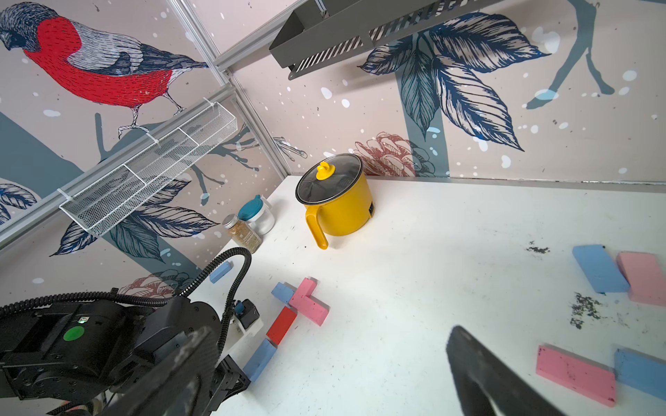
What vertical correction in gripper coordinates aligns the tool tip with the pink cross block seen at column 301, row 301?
Down 11.3 inches
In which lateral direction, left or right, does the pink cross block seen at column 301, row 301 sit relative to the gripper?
Left
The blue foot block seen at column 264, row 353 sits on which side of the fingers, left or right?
Left
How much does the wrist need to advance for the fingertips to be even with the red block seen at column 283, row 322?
9.9 inches
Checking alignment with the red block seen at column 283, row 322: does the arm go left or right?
Left
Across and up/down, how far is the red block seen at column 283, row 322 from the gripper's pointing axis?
Left 3.8 inches / down 12.2 inches
